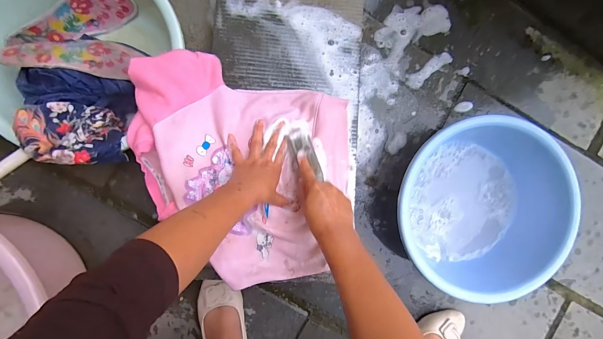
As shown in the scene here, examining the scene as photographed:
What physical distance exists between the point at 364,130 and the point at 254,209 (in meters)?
0.30

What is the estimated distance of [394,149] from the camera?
25.04 inches

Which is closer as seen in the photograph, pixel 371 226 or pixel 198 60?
pixel 198 60

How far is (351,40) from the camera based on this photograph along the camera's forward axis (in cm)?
58.0

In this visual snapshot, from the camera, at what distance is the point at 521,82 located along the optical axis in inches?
25.89

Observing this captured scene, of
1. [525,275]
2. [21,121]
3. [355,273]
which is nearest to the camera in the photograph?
[355,273]

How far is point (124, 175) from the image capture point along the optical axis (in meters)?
0.60

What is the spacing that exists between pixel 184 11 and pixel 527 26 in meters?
0.80

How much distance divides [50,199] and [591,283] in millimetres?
1272

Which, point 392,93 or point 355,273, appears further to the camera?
point 392,93

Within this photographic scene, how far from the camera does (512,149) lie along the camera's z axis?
23.35 inches

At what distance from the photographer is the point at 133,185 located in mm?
615

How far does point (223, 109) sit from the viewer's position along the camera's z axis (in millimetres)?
531

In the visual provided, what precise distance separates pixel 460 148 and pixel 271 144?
43.2 cm

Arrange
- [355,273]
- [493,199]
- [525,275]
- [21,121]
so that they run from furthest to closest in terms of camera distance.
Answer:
[493,199], [525,275], [21,121], [355,273]

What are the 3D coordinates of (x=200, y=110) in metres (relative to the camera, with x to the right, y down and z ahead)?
(-0.185, -0.109, 0.521)

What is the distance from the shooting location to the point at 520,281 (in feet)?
1.86

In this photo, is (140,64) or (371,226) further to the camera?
(371,226)

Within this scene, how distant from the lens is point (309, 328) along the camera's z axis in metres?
0.63

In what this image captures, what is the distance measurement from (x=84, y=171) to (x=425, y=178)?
0.73 m

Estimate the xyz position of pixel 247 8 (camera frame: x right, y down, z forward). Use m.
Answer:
(-0.111, -0.328, 0.575)

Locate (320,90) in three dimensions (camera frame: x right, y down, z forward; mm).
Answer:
(39, -159, 565)

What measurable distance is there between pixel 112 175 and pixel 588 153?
3.614 ft
